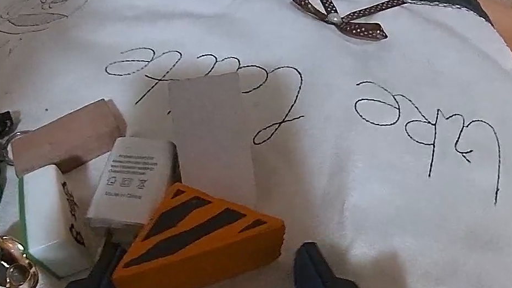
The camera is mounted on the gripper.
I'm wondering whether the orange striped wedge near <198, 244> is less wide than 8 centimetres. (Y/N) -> Y
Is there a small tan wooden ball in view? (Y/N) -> N
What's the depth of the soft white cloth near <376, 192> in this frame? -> 13.5 centimetres
